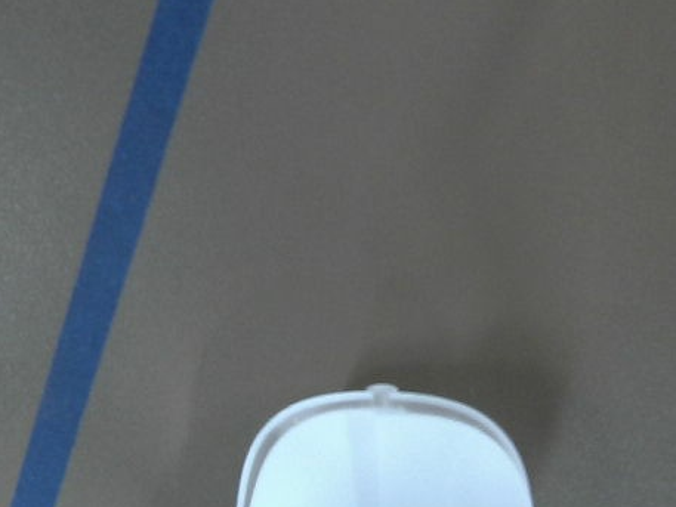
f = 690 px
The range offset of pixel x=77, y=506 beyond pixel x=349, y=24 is 27 mm.
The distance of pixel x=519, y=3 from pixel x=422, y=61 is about 21 mm.
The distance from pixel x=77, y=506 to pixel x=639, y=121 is 155 mm.
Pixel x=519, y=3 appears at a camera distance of 135 mm.
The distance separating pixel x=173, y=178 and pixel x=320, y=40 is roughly 42 mm.
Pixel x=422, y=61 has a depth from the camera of 139 mm.
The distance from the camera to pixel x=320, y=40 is 140 mm.
